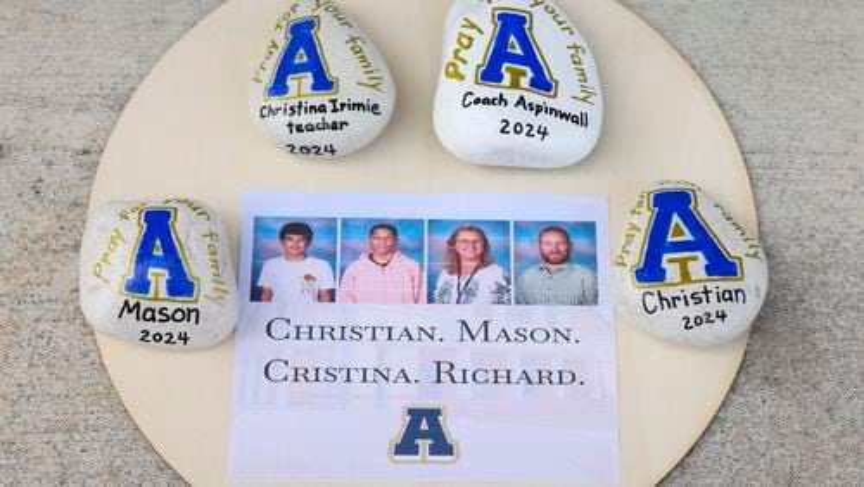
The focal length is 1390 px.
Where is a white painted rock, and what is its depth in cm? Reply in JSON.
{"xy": [688, 268], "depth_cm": 100.7}
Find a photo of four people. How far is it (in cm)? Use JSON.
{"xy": [427, 249], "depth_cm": 105.4}
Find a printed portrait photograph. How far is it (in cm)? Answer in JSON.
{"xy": [555, 263], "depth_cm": 105.5}
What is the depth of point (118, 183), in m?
1.061
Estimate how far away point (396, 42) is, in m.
1.098
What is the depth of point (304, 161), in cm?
106.6
